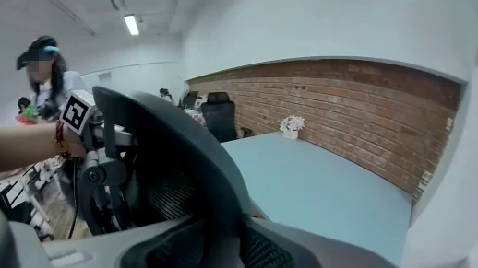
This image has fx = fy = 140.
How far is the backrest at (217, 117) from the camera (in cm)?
220.1
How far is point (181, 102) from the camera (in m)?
4.173
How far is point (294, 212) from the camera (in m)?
0.503
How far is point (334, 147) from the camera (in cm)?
90.4
